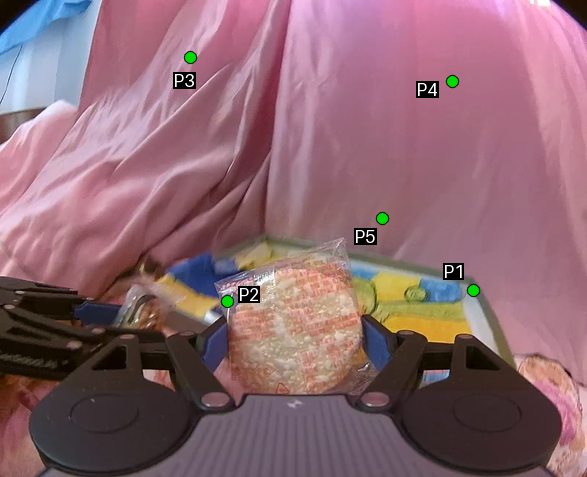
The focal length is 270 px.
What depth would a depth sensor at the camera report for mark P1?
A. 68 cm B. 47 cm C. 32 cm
C.
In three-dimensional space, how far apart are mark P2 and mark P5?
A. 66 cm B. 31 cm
B.
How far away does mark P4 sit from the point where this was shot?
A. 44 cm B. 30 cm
B.
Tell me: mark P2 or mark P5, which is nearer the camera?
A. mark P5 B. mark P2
B.
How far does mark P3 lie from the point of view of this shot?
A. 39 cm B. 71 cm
A.
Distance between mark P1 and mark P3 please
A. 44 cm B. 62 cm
B.
